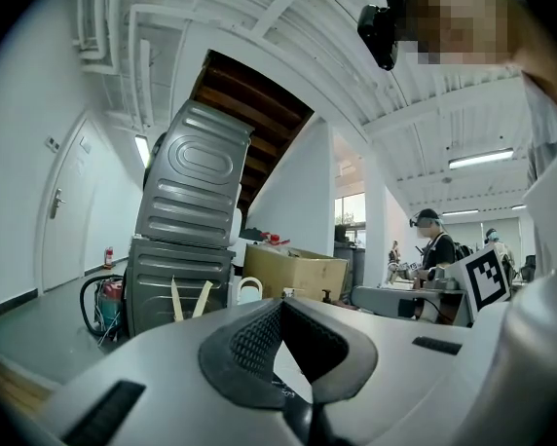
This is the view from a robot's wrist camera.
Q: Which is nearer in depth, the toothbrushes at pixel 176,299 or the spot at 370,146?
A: the toothbrushes at pixel 176,299
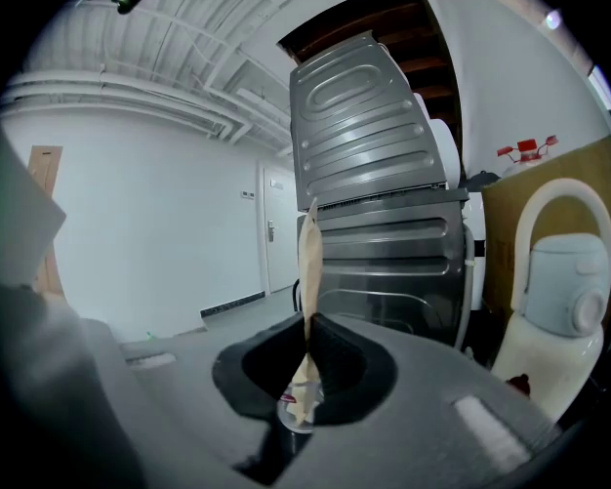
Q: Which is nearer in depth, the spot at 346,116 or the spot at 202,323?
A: the spot at 346,116
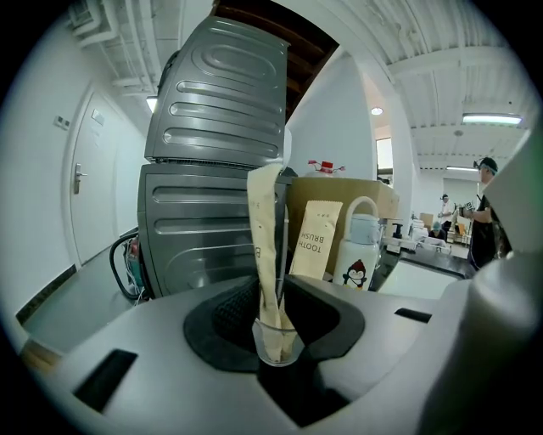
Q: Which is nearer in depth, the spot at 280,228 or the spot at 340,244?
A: the spot at 340,244
